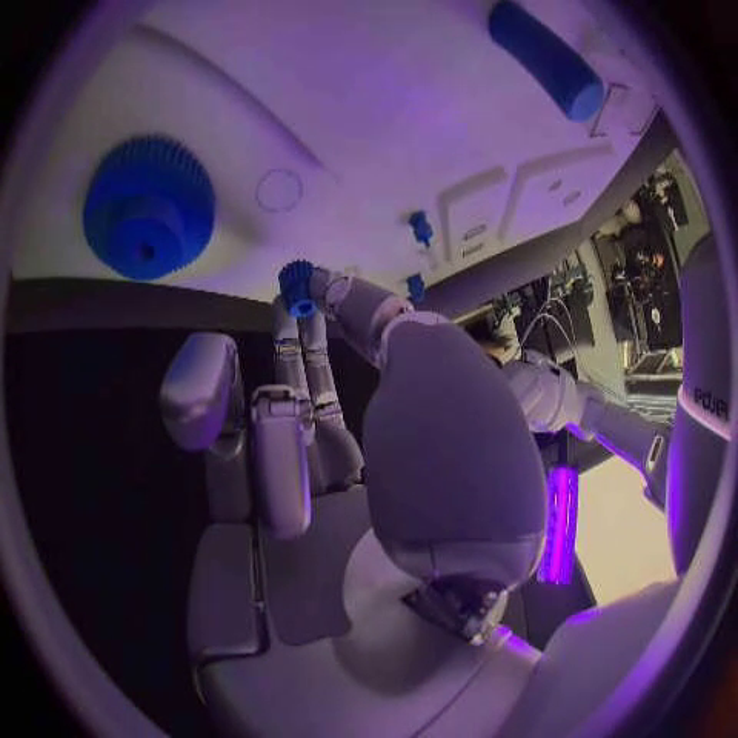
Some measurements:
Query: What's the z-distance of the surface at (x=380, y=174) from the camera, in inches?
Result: The camera is 3.8 in from the surface at (x=380, y=174).
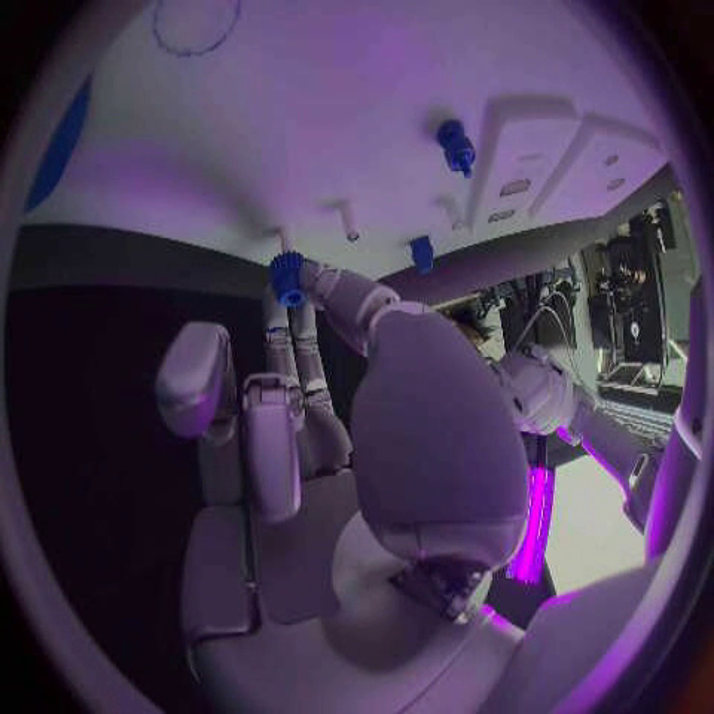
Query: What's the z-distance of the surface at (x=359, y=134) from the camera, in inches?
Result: The camera is 2.6 in from the surface at (x=359, y=134).
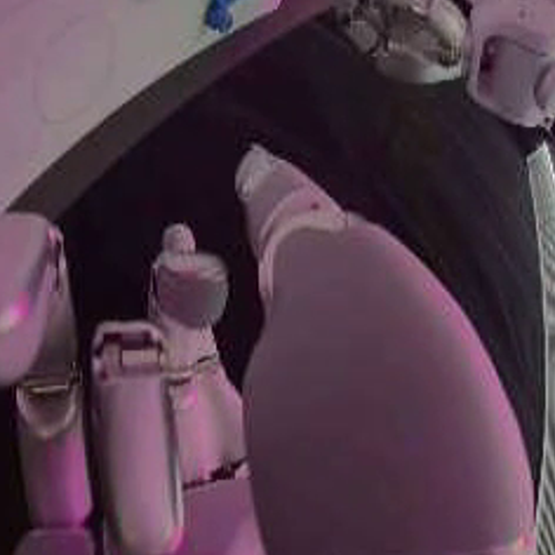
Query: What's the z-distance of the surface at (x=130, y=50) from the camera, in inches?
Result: The camera is 7.6 in from the surface at (x=130, y=50).
